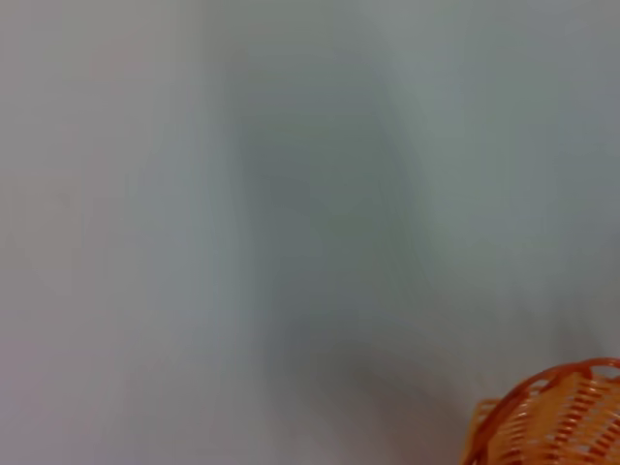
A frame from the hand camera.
In terms of distance to the camera, between pixel (17, 131) and pixel (467, 291) the larger belongs to pixel (467, 291).
Of pixel (436, 258) and pixel (521, 155), the one in front from the camera's view is pixel (436, 258).
Between pixel (180, 112) and pixel (69, 327), the object deeper in the scene is pixel (180, 112).
Measured from the camera, pixel (282, 385) is 24.2cm away.
